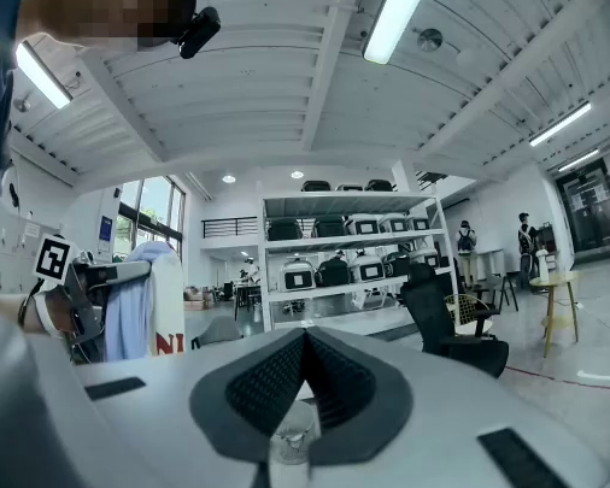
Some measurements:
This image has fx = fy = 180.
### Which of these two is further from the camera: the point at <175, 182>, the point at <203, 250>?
point at <203, 250>

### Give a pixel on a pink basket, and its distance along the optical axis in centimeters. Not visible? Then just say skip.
skip

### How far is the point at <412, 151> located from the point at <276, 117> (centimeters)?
224

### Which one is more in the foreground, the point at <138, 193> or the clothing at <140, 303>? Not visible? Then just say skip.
clothing at <140, 303>

